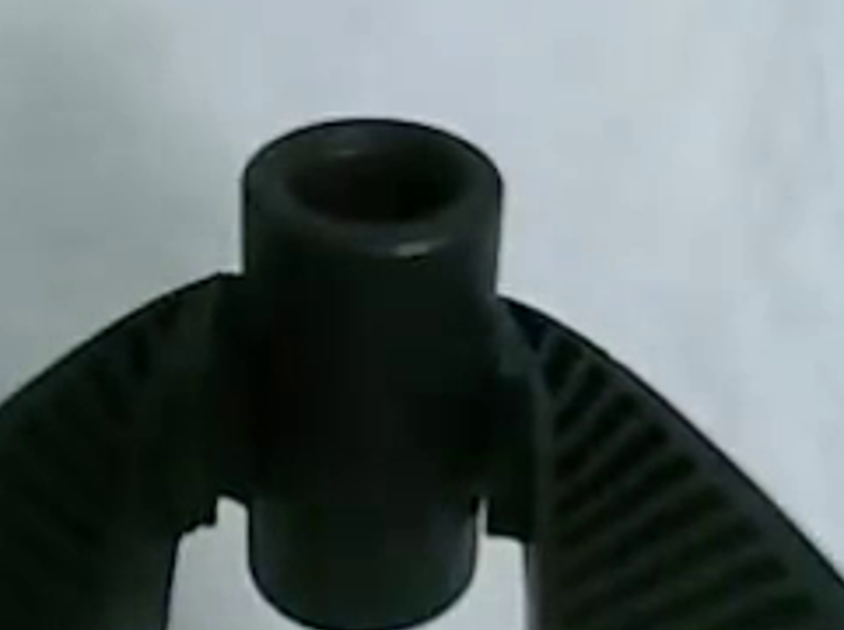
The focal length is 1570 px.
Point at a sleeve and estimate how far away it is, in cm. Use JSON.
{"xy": [376, 236], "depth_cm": 11.4}
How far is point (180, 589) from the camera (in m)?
0.17
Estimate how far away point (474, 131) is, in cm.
17.7
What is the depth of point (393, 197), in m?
0.13
